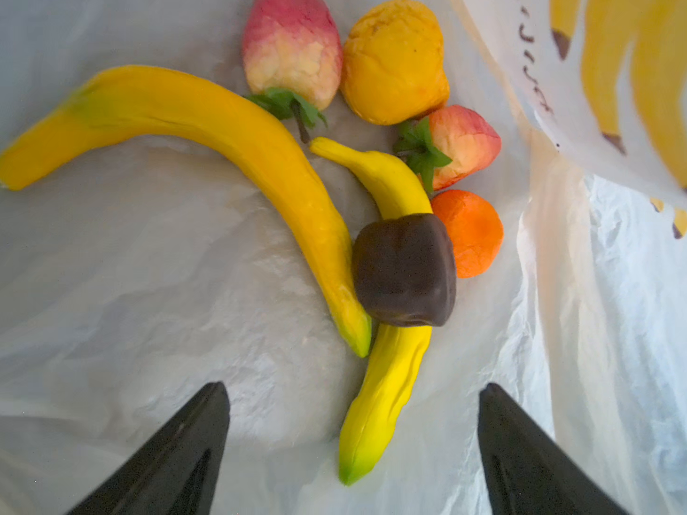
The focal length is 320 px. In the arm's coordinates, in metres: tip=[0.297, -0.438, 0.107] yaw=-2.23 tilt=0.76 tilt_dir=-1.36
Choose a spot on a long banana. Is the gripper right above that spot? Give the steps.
Long banana: at (205, 137)
Going straight down, the gripper lands at: (258, 339)
Gap right in the picture ≈ -0.033 m
Gap up in the picture ≈ 0.092 m
Picture right, in the arm's axes = (cos(yaw), sin(yaw)) = (cos(-2.23), sin(-2.23)) = (-0.612, -0.790)
Picture up, in the arm's axes = (-sin(yaw), cos(yaw)) = (0.790, -0.612)
Move = gap right · picture right + gap up · picture up = -0.033 · (-0.612, -0.790) + 0.092 · (0.790, -0.612) = (0.093, -0.030) m
New position = tip + move = (0.297, -0.438) + (0.093, -0.030) = (0.390, -0.468) m
Length of the move = √(0.093² + (-0.030)²) = 0.098 m
Lined up (within 0.02 m)? 0.098 ≥ 0.02, so no
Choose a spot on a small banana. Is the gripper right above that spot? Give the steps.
Small banana: at (386, 389)
Going straight down, the gripper lands at: (258, 339)
Gap right in the picture ≈ 0.069 m
Gap up in the picture ≈ -0.032 m
Picture right, in the arm's axes = (cos(yaw), sin(yaw)) = (cos(-2.23), sin(-2.23)) = (-0.612, -0.790)
Picture up, in the arm's axes = (-sin(yaw), cos(yaw)) = (0.790, -0.612)
Move = gap right · picture right + gap up · picture up = 0.069 · (-0.612, -0.790) + (-0.032) · (0.790, -0.612) = (-0.068, -0.035) m
New position = tip + move = (0.297, -0.438) + (-0.068, -0.035) = (0.229, -0.473) m
Length of the move = √((-0.068)² + (-0.035)²) = 0.076 m
Lined up (within 0.02 m)? 0.076 ≥ 0.02, so no
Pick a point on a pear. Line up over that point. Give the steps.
Pear: at (393, 62)
Going straight down, the gripper lands at: (258, 339)
Gap right in the picture ≈ 0.051 m
Gap up in the picture ≈ 0.135 m
Picture right, in the arm's axes = (cos(yaw), sin(yaw)) = (cos(-2.23), sin(-2.23)) = (-0.612, -0.790)
Picture up, in the arm's axes = (-sin(yaw), cos(yaw)) = (0.790, -0.612)
Move = gap right · picture right + gap up · picture up = 0.051 · (-0.612, -0.790) + 0.135 · (0.790, -0.612) = (0.075, -0.123) m
New position = tip + move = (0.297, -0.438) + (0.075, -0.123) = (0.372, -0.561) m
Length of the move = √(0.075² + (-0.123)²) = 0.144 m
Lined up before the move (within 0.02 m)? 0.144 ≥ 0.02, so no
